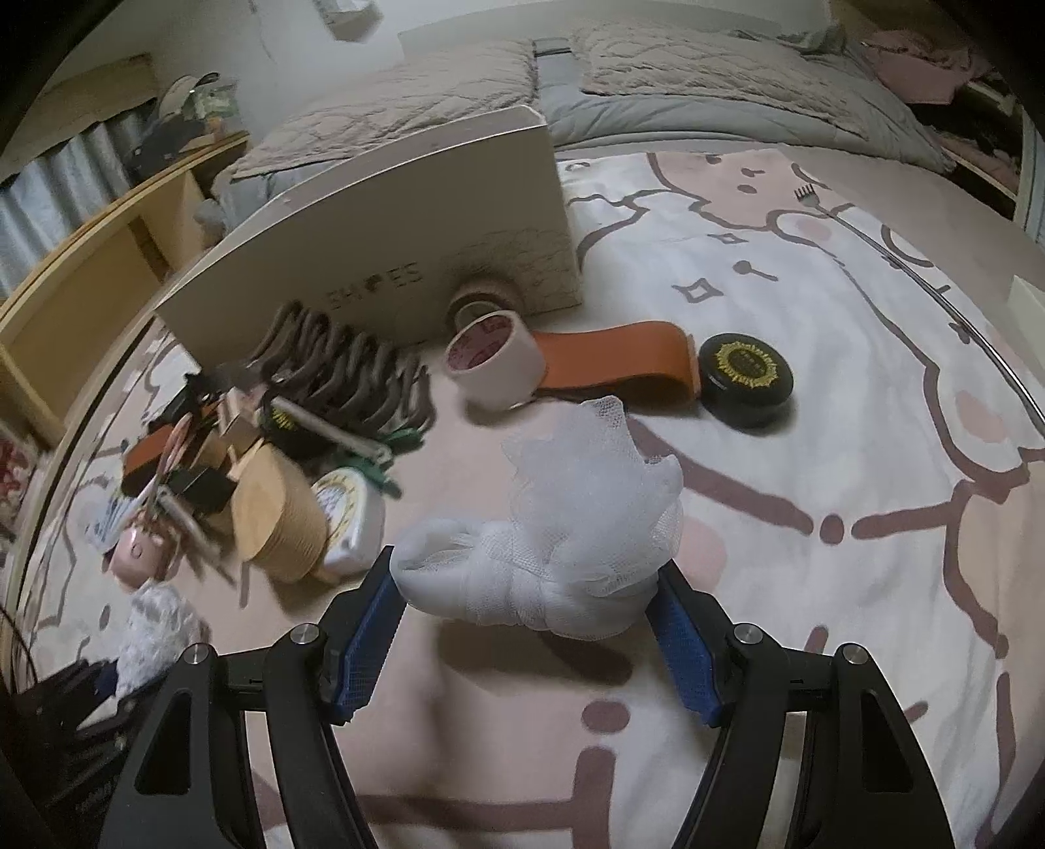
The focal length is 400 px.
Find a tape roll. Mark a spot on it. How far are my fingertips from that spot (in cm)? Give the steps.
Where the fingertips would meet: pixel (529, 560), depth: about 12.9 cm
Tape roll: pixel (495, 360), depth: about 17.2 cm
Forward = object depth - fingertip depth = 17.2 - 12.9 = 4.3 cm
Right of the fingertips: about -1.4 cm
Down from the fingertips: about -7.5 cm
Distance = sqrt(forward^2 + right^2 + down^2) = sqrt(4.3^2 + (-1.4)^2 + (-7.5)^2) = 8.8 cm
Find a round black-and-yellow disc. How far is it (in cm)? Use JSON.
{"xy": [745, 379], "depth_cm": 15.7}
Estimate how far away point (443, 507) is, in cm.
16.5
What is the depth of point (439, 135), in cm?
32.7
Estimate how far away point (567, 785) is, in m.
0.088
